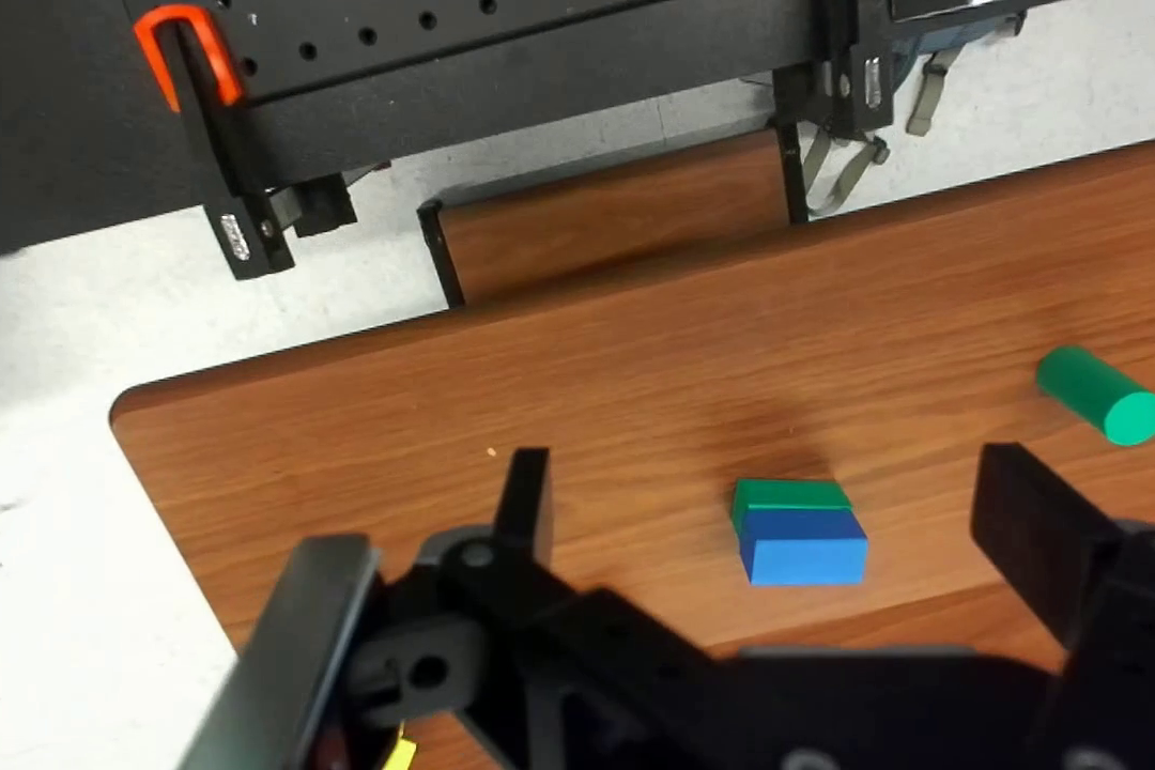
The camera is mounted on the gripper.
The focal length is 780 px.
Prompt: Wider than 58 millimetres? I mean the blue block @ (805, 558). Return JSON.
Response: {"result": false}

